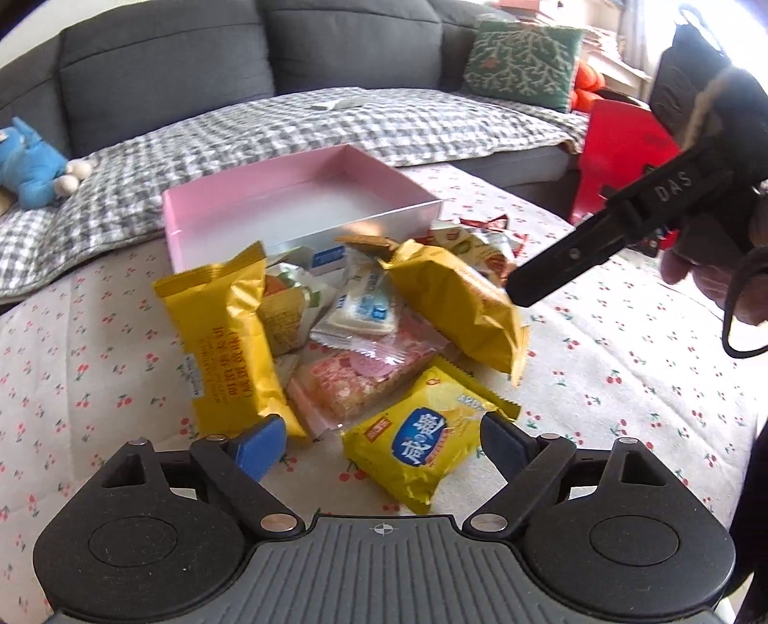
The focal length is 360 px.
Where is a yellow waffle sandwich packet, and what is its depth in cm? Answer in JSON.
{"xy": [456, 307], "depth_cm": 22.2}
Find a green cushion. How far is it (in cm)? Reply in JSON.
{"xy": [522, 63], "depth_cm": 83.9}
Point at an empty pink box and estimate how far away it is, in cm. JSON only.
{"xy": [201, 211], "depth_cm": 37.7}
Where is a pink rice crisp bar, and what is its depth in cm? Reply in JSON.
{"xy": [355, 378], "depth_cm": 19.9}
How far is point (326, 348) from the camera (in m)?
0.21
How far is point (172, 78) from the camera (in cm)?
58.3
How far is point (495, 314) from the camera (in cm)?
22.1
